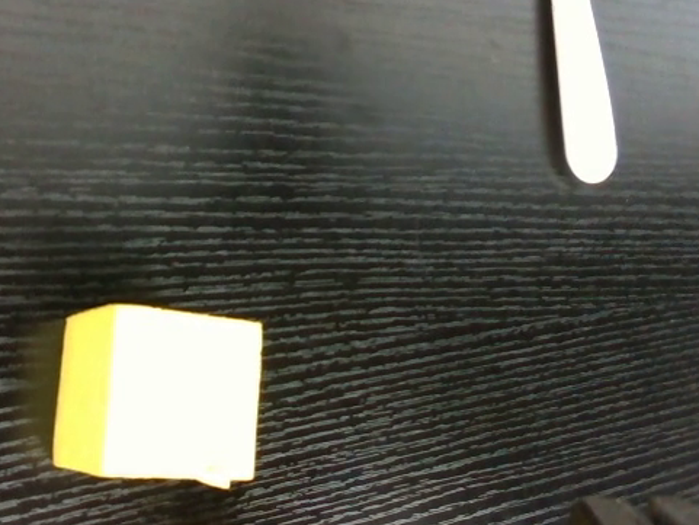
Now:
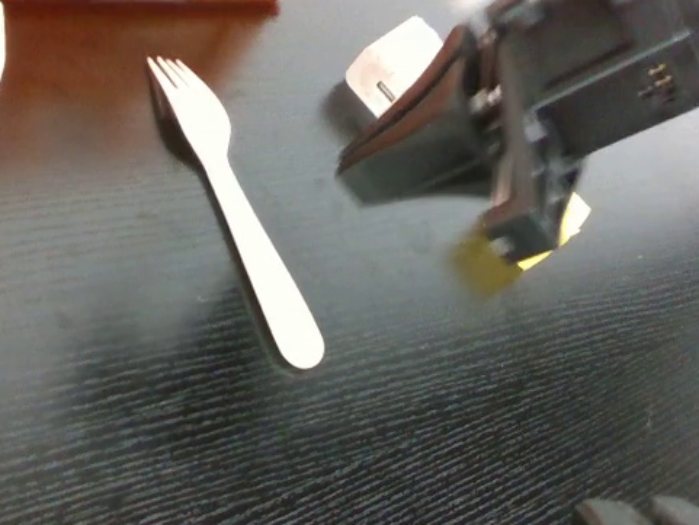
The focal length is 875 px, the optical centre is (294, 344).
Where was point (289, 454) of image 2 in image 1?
[541, 280]
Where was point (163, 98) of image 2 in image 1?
out of view
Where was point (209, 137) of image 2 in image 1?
out of view
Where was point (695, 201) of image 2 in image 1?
out of view
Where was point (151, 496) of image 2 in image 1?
[389, 285]
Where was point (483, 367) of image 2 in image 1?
out of view
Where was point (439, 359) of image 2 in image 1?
out of view
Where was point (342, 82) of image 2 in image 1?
out of view
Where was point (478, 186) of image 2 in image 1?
out of view
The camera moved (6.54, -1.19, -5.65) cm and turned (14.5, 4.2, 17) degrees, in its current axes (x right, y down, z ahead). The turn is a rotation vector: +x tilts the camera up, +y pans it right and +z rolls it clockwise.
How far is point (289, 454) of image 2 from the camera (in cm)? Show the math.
In image 1: (541, 280)
Lens distortion: small
Corrected for the turn = (541, 280) rotated by (-14.5, -4.2, -17) degrees = (478, 439)
Parallax in x = 478 - 289 = 189 px
Pixels from centre = 478 - 294 = 184 px
Depth = (focal length × move right - pixels from centre × move ahead) / parallax = (875 × 6.54 - 184 × (-5.65)) / 189 = (5722.5 - (-1039.6)) / 189 = 6762.1 / 189 = 35.8 cm
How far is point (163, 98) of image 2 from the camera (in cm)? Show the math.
In image 1: out of view, so can't triangulate
Depth ≈ 41.9 cm
